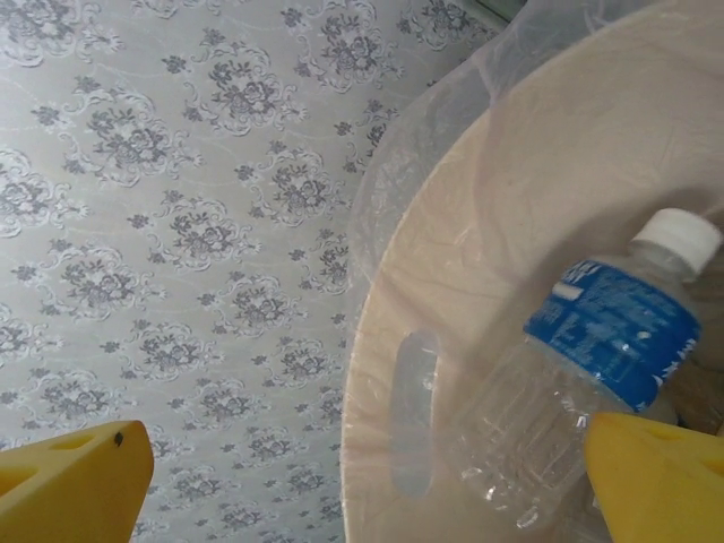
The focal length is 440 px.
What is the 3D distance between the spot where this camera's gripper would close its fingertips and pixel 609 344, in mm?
139

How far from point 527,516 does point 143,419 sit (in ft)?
1.14

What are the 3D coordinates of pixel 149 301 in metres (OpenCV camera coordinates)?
(-0.177, 0.024, 0.365)

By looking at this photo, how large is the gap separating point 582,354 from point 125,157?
0.31 meters

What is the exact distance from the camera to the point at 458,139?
0.18 metres

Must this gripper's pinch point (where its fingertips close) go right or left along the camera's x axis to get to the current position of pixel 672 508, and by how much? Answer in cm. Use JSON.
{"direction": "right", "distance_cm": 4.8}

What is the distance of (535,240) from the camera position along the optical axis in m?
0.24

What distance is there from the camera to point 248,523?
53.8 cm

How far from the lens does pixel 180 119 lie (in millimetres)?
312

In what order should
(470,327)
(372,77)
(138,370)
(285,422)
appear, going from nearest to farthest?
(470,327)
(372,77)
(138,370)
(285,422)

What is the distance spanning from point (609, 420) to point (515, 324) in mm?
188

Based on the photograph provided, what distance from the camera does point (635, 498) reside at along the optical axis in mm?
78

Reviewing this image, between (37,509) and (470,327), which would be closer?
(37,509)

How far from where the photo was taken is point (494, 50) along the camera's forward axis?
15.8cm

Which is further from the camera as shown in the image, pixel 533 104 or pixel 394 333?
pixel 394 333

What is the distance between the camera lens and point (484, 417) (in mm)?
263

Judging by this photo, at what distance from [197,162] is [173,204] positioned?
0.124 feet

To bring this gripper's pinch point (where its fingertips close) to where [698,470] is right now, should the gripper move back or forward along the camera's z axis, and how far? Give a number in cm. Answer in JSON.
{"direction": "back", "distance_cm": 2.7}

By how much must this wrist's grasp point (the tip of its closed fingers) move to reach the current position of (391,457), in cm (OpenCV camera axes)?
(1.4, 6.1, 13.6)

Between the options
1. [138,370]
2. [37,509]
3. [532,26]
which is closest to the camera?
[37,509]

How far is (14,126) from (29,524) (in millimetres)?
307

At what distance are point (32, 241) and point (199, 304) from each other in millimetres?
128

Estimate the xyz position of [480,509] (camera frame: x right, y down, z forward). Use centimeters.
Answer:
(6.4, 13.0, 24.1)

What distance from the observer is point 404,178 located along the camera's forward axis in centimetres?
20.2

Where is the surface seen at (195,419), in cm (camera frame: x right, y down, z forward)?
(-16.7, 14.6, 43.6)

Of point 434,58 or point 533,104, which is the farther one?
point 434,58

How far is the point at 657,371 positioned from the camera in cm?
18.5
